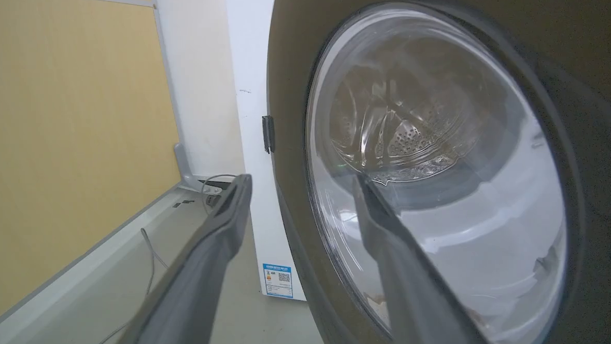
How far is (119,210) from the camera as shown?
0.85 metres

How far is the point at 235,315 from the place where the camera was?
64.0 centimetres

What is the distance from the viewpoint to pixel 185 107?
104.3 centimetres

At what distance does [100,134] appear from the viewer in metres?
0.75

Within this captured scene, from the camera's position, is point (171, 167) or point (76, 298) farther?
point (171, 167)

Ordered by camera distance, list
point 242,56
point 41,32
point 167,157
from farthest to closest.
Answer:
point 167,157, point 41,32, point 242,56

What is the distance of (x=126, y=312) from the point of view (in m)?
0.66

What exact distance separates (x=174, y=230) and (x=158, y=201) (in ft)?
0.49

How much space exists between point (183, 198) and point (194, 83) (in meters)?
0.51

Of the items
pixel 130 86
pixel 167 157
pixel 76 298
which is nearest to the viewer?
pixel 76 298

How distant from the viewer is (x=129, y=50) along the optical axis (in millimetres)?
809

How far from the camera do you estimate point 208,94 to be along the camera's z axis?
3.271ft

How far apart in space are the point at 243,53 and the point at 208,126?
739 millimetres

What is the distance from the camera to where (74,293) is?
2.336 feet

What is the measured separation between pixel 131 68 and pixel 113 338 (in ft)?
2.60

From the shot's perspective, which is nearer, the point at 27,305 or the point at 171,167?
the point at 27,305

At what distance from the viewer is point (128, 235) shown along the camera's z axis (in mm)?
910

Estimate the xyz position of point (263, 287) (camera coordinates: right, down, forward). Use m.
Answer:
(-0.108, 0.290, 0.642)

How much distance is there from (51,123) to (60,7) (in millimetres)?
298

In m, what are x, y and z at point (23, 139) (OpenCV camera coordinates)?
(-0.676, -0.076, 0.571)

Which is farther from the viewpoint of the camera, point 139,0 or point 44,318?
point 139,0

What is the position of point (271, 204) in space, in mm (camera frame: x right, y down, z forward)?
(-70, 66, 514)

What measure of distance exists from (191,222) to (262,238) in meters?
0.56
